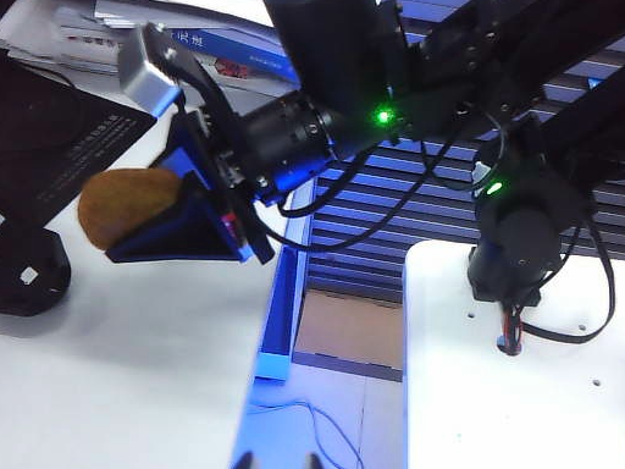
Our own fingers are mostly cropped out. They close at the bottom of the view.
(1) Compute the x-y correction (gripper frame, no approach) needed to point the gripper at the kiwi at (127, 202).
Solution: 0.120 meters to the left / 0.065 meters down
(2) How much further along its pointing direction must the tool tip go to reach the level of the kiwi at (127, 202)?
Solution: about 0.242 meters
